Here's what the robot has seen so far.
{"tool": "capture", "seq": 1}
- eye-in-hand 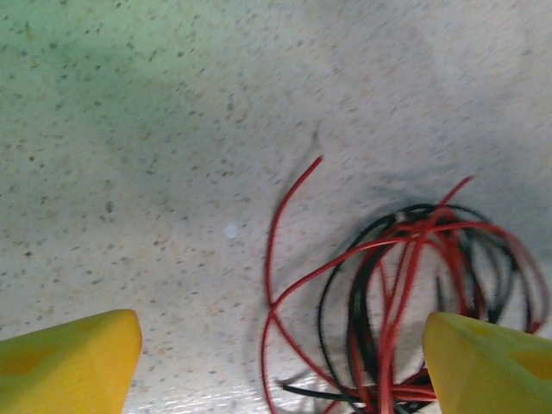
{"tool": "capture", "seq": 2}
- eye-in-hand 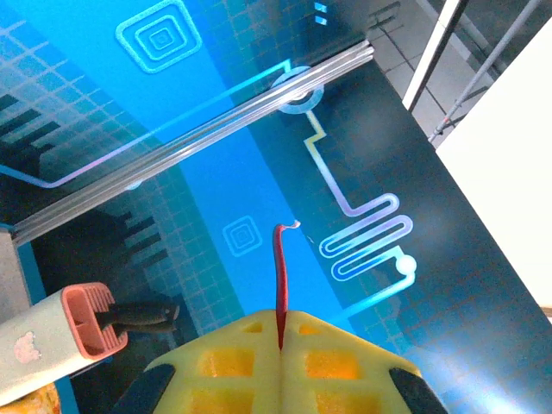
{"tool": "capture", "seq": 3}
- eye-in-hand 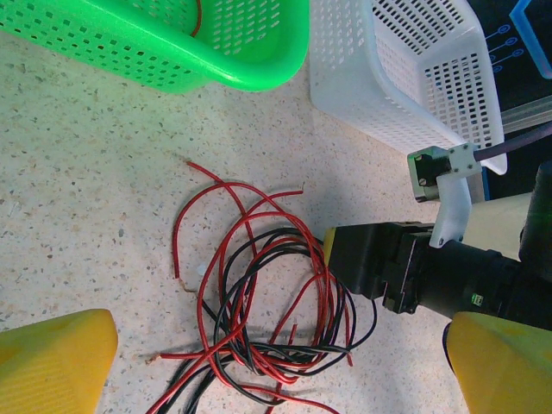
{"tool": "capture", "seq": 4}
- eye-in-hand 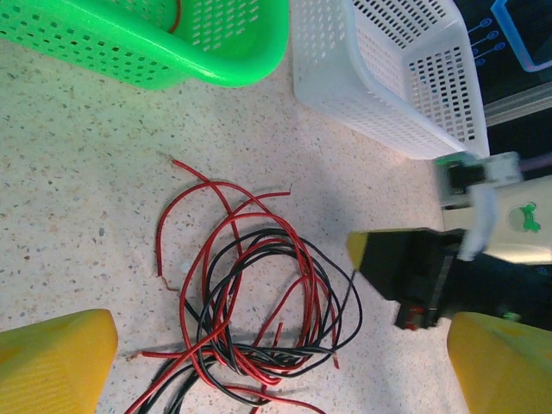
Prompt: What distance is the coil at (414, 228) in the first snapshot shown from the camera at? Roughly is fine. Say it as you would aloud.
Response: twenty centimetres

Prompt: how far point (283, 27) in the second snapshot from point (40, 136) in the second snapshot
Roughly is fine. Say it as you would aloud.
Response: forty-eight centimetres

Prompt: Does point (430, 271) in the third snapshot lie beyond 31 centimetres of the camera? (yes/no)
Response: no

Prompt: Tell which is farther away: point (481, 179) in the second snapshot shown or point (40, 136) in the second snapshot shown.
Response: point (481, 179) in the second snapshot shown

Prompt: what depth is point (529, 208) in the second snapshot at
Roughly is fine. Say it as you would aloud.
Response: two hundred five centimetres

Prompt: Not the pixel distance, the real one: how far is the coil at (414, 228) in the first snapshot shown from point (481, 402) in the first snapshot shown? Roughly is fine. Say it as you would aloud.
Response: fourteen centimetres

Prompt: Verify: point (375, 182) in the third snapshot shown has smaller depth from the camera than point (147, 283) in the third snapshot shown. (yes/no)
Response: no

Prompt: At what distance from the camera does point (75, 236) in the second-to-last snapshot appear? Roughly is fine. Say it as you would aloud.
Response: twenty centimetres

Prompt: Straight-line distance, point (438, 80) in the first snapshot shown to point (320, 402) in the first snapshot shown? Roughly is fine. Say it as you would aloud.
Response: twenty-three centimetres

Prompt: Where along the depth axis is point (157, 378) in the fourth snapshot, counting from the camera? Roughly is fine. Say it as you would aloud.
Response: twenty-two centimetres

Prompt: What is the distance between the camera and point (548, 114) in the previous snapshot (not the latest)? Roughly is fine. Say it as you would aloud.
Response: seventy centimetres

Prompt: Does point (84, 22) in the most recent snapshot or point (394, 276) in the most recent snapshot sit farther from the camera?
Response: point (394, 276) in the most recent snapshot

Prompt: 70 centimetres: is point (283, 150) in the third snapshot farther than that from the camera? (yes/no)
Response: no

